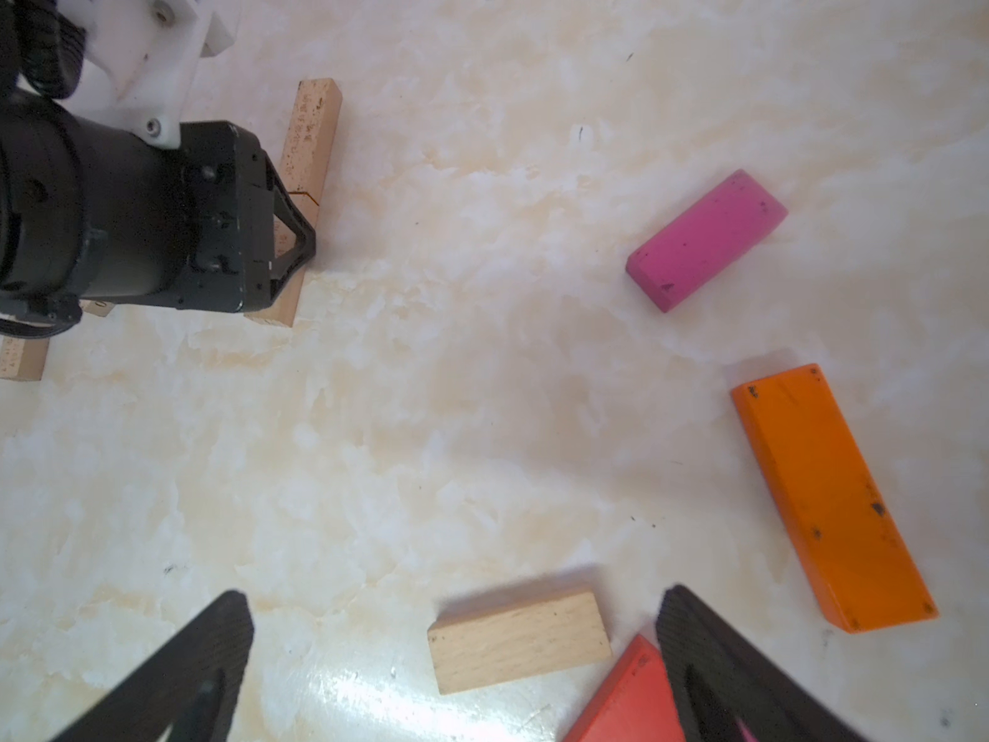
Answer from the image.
How long does the plain block measure from end to end? Measure in centimetres.
Taking its longest dimension, the plain block measures about 7.5 cm.

depth from camera for the plain block
Measure in centimetres.
The z-distance from the camera to the plain block is 18.0 cm.

